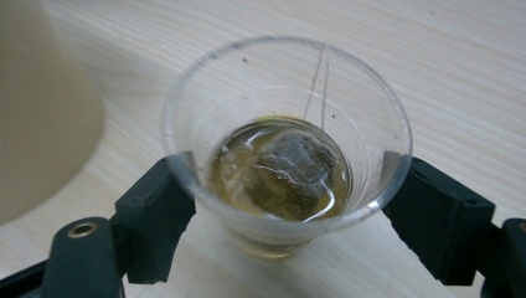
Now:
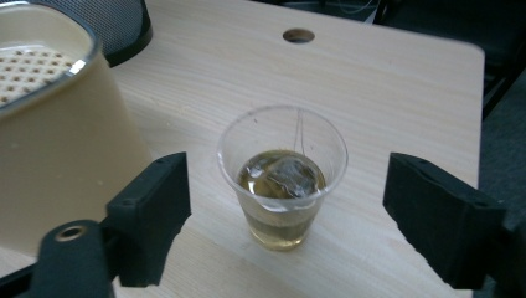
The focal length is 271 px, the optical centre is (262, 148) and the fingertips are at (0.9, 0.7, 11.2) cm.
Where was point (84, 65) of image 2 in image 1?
out of view
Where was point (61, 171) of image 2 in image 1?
out of view
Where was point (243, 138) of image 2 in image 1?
[223, 89]
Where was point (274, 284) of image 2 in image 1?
out of view
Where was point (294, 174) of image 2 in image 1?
[302, 159]
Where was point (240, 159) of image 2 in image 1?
[216, 125]
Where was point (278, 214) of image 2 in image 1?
[269, 235]
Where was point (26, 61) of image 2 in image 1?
out of view
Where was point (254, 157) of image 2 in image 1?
[241, 124]
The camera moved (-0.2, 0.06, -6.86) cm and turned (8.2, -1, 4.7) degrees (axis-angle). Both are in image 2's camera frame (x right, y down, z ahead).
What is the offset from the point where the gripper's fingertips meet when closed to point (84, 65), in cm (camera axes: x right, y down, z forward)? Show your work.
In image 1: out of view, so can't triangulate
Depth: about 14.8 cm
Right of the camera = (x - centre x) * depth / focal length = (84 - 262) * 14.8 / 271 = -9.7 cm
Down from the camera = (y - centre y) * depth / focal length = (65 - 148) * 14.8 / 271 = -4.5 cm
Offset = (right, down, depth) - fingertips = (-9.7, -4.5, 14.8) - (0.9, 0.7, 11.2) = (-10.6, -5.2, 3.6) cm
Between the fingers? no
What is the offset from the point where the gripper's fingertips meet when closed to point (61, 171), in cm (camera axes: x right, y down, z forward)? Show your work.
In image 1: out of view, so can't triangulate
Depth: about 16.0 cm
Right of the camera = (x - centre x) * depth / focal length = (61 - 262) * 16.0 / 271 = -11.9 cm
Down from the camera = (y - centre y) * depth / focal length = (171 - 148) * 16.0 / 271 = 1.4 cm
Offset = (right, down, depth) - fingertips = (-11.9, 1.4, 16.0) - (0.9, 0.7, 11.2) = (-12.8, 0.7, 4.8) cm
Between the fingers? no
